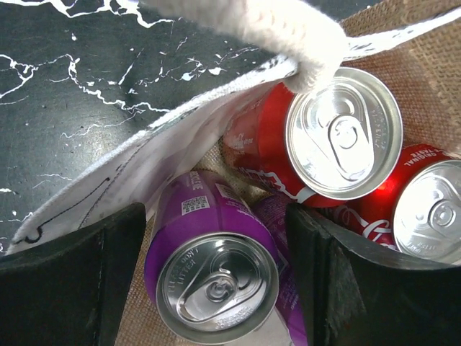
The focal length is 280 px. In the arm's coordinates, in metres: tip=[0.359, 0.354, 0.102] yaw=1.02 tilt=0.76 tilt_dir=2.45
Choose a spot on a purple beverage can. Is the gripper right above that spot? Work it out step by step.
Purple beverage can: at (212, 277)
Spot straight below the gripper: (215, 207)
Offset right in the picture ≈ -0.005 m
Offset up in the picture ≈ -0.020 m
Picture right, in the arm's axes = (cos(yaw), sin(yaw)) = (cos(1.02), sin(1.02)) = (0.523, 0.852)
Picture up, in the arm's axes = (-sin(yaw), cos(yaw)) = (-0.852, 0.523)
Move = offset right × picture right + offset up × picture up = -0.005 × (0.523, 0.852) + (-0.020) × (-0.852, 0.523) = (0.014, -0.015) m
New position = tip + move = (0.359, 0.354) + (0.014, -0.015) = (0.373, 0.339) m
Length of the move = √(0.014² + (-0.015)²) = 0.021 m
Lined up (within 0.02 m)? 0.021 ≥ 0.02, so no
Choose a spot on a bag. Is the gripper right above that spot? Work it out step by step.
Bag: at (413, 52)
Spot straight below the gripper: (215, 207)
Offset right in the picture ≈ 0.069 m
Offset up in the picture ≈ 0.068 m
Picture right, in the arm's axes = (cos(yaw), sin(yaw)) = (cos(1.02), sin(1.02)) = (0.523, 0.852)
Picture up, in the arm's axes = (-sin(yaw), cos(yaw)) = (-0.852, 0.523)
Move = offset right × picture right + offset up × picture up = 0.069 × (0.523, 0.852) + 0.068 × (-0.852, 0.523) = (-0.022, 0.094) m
New position = tip + move = (0.359, 0.354) + (-0.022, 0.094) = (0.337, 0.448) m
Length of the move = √((-0.022)² + 0.094²) = 0.097 m
Lined up (within 0.02 m)? 0.097 ≥ 0.02, so no
